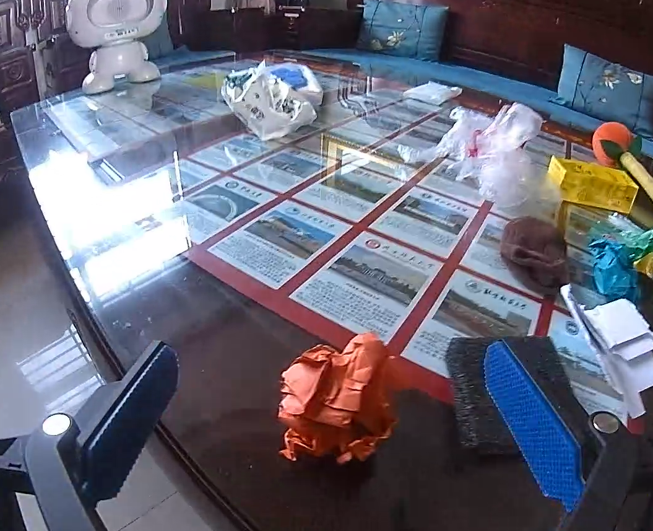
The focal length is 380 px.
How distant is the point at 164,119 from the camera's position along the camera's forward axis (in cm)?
53.7

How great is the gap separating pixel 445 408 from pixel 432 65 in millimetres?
1731

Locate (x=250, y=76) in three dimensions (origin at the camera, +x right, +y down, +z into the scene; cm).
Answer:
(-10.9, -26.4, 48.1)

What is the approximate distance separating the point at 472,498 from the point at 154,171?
0.414 meters

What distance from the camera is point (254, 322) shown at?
0.747ft

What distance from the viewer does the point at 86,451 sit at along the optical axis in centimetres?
6.0

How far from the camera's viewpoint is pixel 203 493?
14.6cm

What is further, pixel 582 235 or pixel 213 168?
pixel 213 168

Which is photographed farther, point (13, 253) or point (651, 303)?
point (13, 253)

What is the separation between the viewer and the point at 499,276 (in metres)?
0.270

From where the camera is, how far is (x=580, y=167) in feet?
1.240

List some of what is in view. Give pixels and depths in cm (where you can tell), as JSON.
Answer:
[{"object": "crumpled orange paper ball", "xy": [338, 403], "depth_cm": 14.7}, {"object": "white printed bag", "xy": [272, 103], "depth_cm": 46.0}, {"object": "glass-topped table", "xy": [231, 270]}, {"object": "white robot toy", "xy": [117, 31], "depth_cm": 67.5}]

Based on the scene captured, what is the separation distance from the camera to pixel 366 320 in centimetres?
23.3

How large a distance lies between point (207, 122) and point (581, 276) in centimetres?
51.7

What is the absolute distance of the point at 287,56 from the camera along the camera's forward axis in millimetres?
1094

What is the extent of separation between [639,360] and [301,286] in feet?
0.786

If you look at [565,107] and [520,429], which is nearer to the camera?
[520,429]

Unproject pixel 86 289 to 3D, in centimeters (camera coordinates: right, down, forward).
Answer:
(-17.4, 2.0, 23.6)
